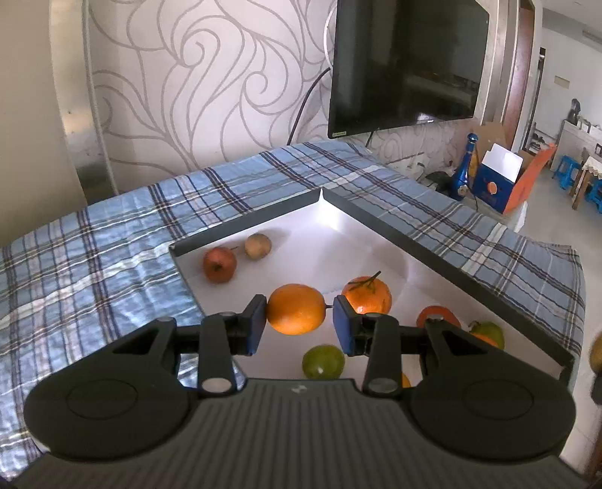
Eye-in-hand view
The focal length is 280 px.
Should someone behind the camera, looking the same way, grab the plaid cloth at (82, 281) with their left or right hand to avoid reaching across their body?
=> Left.
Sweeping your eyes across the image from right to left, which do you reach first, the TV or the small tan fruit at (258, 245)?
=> The TV.
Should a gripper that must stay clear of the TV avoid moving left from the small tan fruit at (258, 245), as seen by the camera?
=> No.
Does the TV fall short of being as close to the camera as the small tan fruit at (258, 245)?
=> Yes.
